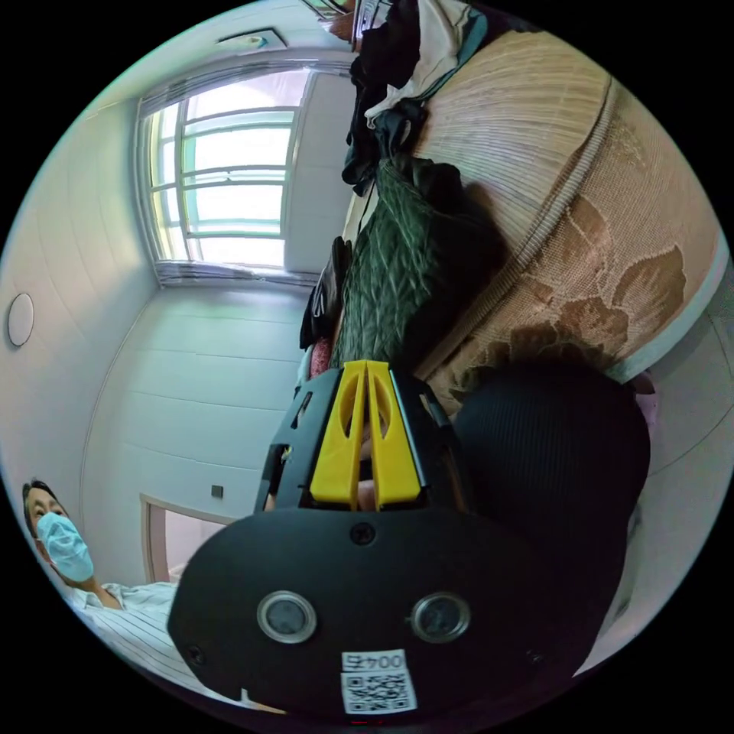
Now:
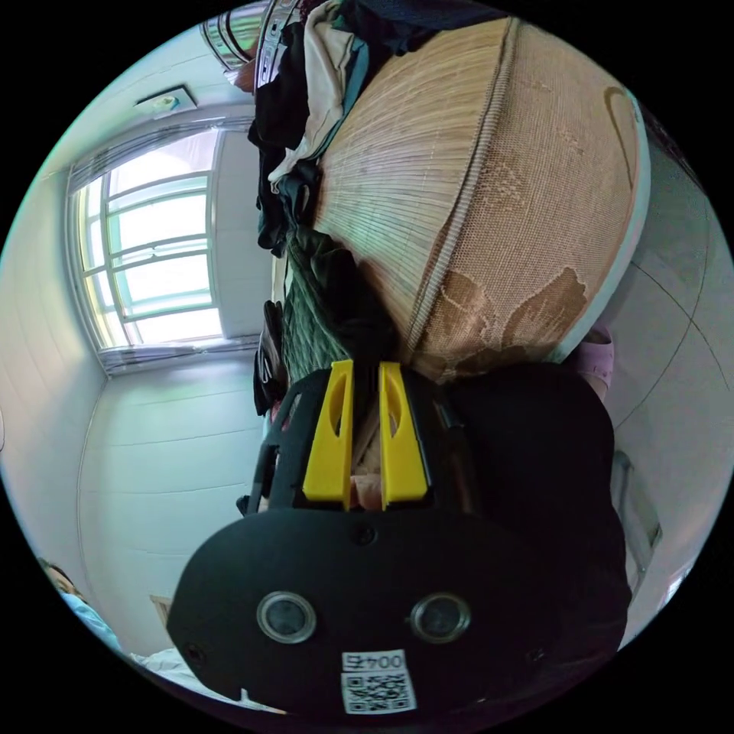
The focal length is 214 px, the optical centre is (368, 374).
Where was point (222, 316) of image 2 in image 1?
[287, 249]
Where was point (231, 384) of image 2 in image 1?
[281, 315]
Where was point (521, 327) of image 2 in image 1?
[633, 289]
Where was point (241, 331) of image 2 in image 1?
[302, 267]
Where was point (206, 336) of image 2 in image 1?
[267, 265]
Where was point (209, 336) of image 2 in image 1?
[269, 266]
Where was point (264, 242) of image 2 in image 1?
[347, 177]
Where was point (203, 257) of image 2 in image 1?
[279, 188]
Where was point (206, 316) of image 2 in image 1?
[271, 245]
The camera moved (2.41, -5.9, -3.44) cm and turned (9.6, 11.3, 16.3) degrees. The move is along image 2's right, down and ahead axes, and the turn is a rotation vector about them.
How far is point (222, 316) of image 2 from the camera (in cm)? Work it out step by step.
In image 1: (287, 249)
Lens distortion: too large to triangulate
Depth by eye ≈ 247.4 cm
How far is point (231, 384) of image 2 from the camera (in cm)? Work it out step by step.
In image 1: (281, 315)
Lens distortion: too large to triangulate
Depth by eye ≈ 263.0 cm
